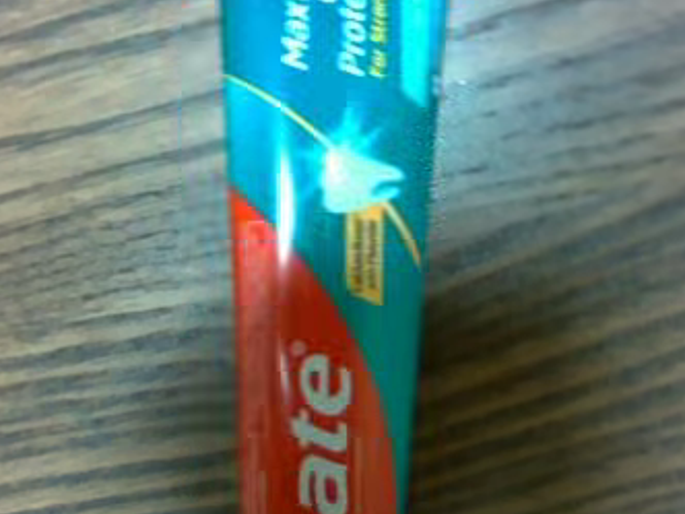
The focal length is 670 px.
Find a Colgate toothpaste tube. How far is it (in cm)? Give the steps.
Location: (329, 36)
Opposite edges: (238, 346), (417, 346)
Span in the image = 417 - 238 = 179 px
Physical span ≈ 2.2 cm
Distance from the camera = focal length · physical span / span in the image = 670 · 2.2 / 179 = 8.2 cm
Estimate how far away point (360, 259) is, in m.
0.08
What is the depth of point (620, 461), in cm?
9.7
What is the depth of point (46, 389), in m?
0.10
